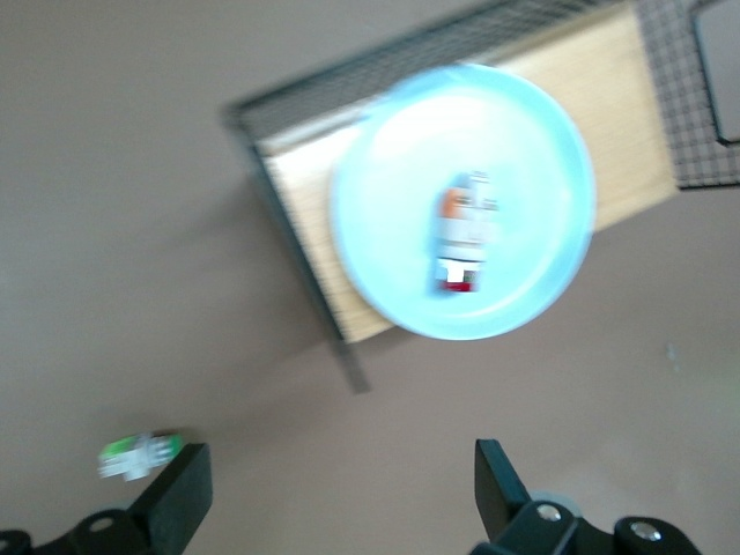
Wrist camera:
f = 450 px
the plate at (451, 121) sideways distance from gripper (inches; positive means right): 2.5
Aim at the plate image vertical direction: up
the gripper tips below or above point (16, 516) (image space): above
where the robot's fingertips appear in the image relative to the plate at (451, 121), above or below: below
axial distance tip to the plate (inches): 6.1
